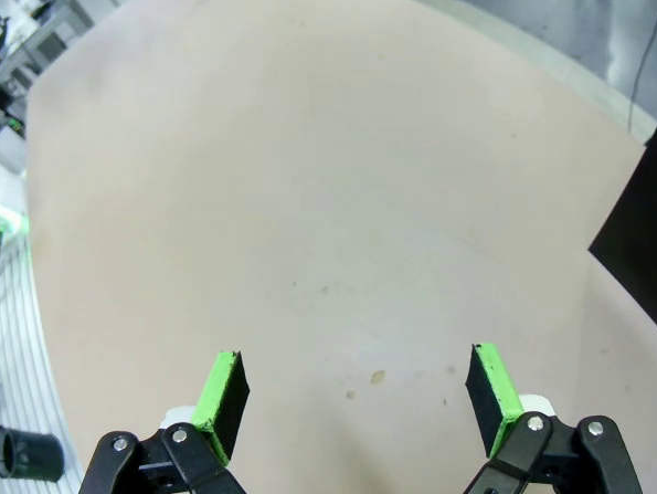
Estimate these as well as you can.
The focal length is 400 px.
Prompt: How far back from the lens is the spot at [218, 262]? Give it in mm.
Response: 345 millimetres

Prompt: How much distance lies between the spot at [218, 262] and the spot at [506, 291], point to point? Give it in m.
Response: 0.237 metres

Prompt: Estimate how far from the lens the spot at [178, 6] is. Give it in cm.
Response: 62.8 centimetres

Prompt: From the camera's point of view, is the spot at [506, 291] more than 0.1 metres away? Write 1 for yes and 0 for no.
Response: 1

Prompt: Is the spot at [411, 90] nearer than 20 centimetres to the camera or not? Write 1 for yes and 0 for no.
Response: 0

